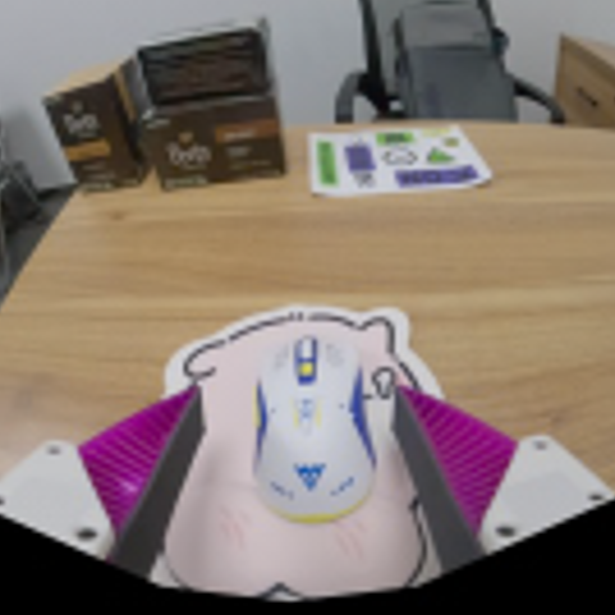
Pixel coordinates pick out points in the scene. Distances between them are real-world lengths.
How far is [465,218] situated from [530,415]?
0.207m

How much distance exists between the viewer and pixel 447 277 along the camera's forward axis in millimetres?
318

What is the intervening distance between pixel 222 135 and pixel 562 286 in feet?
1.205

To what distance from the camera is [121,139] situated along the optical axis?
40.7 cm

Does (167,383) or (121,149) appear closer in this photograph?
(167,383)

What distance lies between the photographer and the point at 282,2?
1164mm

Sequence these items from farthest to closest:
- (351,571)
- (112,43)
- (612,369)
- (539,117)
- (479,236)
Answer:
(539,117) → (112,43) → (479,236) → (612,369) → (351,571)

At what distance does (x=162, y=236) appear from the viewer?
38.9cm

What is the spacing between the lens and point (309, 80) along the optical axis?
55.60 inches

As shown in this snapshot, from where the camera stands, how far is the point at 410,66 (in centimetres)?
87.2

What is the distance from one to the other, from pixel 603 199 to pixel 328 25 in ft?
4.287

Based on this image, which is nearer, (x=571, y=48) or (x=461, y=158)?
(x=461, y=158)

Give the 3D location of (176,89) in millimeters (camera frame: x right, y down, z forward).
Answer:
(-138, -224, 360)

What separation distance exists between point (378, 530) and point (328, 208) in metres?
0.297

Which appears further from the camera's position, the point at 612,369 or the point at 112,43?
the point at 112,43

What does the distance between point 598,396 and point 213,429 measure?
270 millimetres

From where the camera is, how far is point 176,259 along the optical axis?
36.6 centimetres

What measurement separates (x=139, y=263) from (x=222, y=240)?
85 mm

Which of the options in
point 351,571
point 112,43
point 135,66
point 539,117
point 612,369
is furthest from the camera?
point 539,117

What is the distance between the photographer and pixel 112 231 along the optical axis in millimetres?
405

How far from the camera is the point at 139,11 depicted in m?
1.159

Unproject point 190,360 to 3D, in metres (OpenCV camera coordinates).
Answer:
(-0.086, 0.041, 0.288)

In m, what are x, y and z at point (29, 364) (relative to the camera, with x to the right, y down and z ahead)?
(-0.243, 0.063, 0.293)
